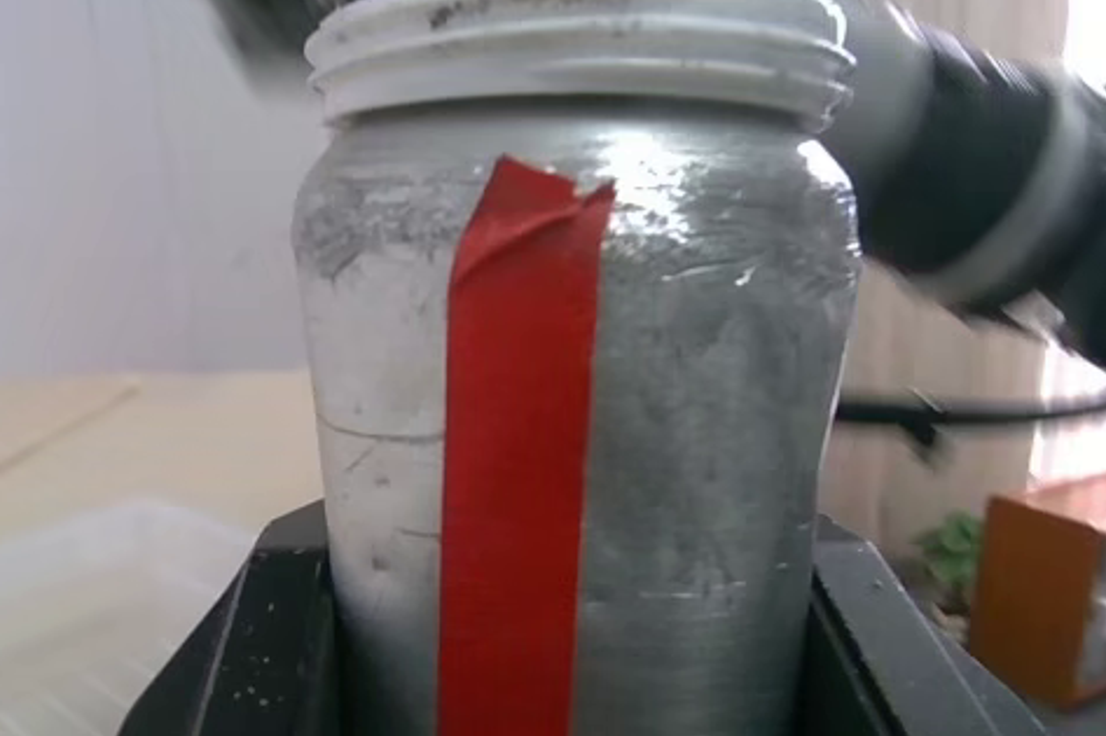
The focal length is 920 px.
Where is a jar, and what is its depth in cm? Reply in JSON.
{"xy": [578, 496], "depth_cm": 5.9}
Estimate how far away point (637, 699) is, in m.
0.063
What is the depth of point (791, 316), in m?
0.060
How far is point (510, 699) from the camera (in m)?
0.063
